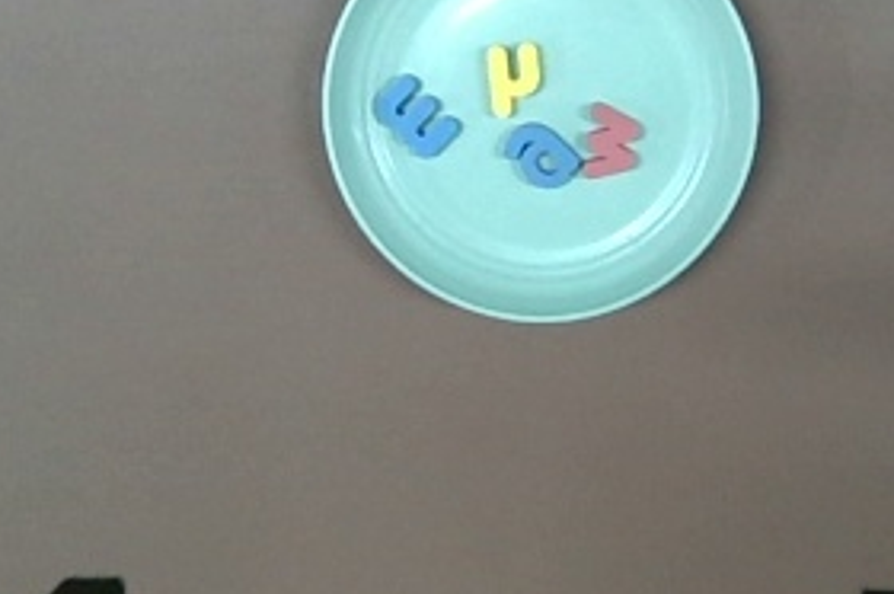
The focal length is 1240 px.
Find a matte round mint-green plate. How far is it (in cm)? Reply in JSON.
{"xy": [515, 199], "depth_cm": 59.6}
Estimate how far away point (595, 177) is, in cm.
59.3
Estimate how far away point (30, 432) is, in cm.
63.0
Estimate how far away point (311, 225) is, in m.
0.608
